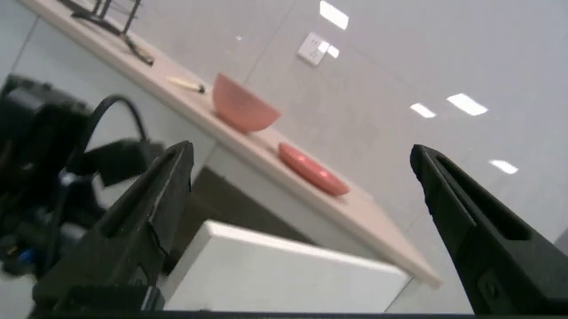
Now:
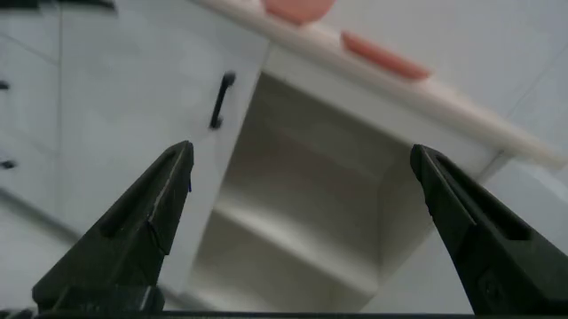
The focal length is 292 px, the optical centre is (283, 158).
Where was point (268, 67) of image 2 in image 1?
[210, 165]
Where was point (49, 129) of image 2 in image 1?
out of view
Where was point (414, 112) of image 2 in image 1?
[331, 223]
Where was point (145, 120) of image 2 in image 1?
hidden
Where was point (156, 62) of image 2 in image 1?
[100, 138]
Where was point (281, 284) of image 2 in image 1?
out of view
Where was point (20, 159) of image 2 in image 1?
out of view
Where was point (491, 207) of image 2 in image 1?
on the gripper
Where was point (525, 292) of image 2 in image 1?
on the gripper
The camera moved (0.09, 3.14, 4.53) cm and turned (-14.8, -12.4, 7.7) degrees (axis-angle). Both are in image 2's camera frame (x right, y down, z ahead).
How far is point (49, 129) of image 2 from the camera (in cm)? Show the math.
In image 1: out of view, so can't triangulate
Depth by eye ≈ 67.4 cm
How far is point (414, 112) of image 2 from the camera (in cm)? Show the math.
In image 1: (331, 223)
Lens distortion: small
Corrected for the turn = (331, 223) rotated by (14.8, 12.4, -7.7) degrees = (401, 136)
Shift in y = 136 - 112 = 24 px
Pixels from centre = 136 - 158 = -22 px
Depth = (focal length * move down - pixels from centre * move ahead) / shift = (292 * 3.14 - (-22) * 4.53) / 24 = (916.88 - (-99.66)) / 24 = 1016.54 / 24 = 42.4 cm
